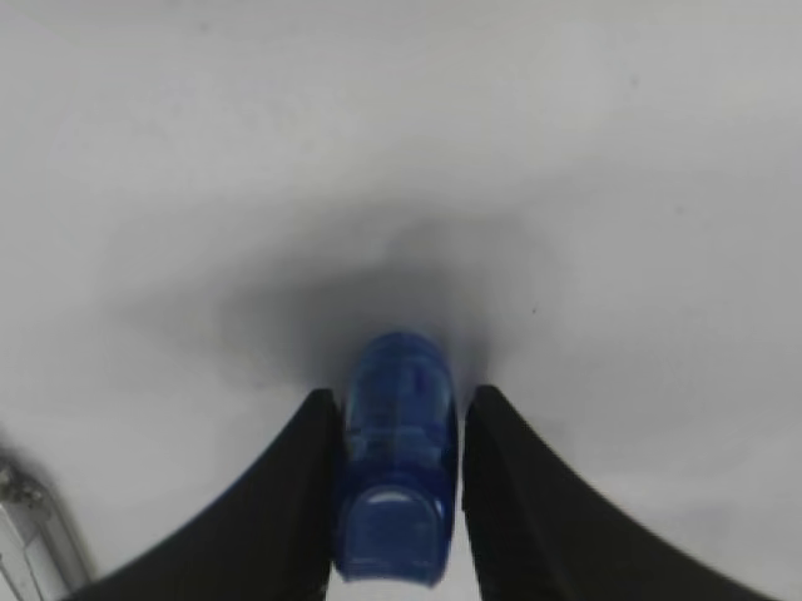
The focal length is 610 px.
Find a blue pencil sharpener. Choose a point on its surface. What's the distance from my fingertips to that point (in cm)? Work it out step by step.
Where the fingertips would meet: at (397, 405), depth ~ 12.1 cm
Blue pencil sharpener: at (395, 476), depth ~ 9.1 cm
Ahead = object depth - fingertip depth = 9.1 - 12.1 = -3.0 cm
Right of the fingertips ~ 0.0 cm
Down from the fingertips ~ 0.4 cm
Straight-line distance = sqrt(ahead**2 + right**2 + down**2) = sqrt((-3.0)**2 + 0.0**2 + 0.4**2) = 3.0 cm
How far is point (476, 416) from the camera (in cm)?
10.4
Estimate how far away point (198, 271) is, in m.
0.116
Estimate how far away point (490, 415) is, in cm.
10.4
